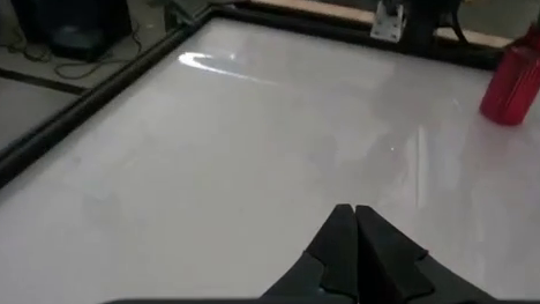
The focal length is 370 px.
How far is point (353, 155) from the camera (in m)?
0.423
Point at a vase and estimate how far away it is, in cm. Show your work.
Pixel: (517, 79)
Edge pixels: (496, 123), (533, 49)
Span in the image = √((533 − 496)² + (123 − 49)²) = 83 px
Physical span ≈ 10.3 cm
Distance from the camera = focal length × physical span / span in the image = 370 × 10.3 / 83 = 45.9 cm
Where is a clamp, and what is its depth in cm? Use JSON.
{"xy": [391, 12], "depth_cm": 73.2}
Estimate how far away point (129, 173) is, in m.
0.364
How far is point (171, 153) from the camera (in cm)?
39.2
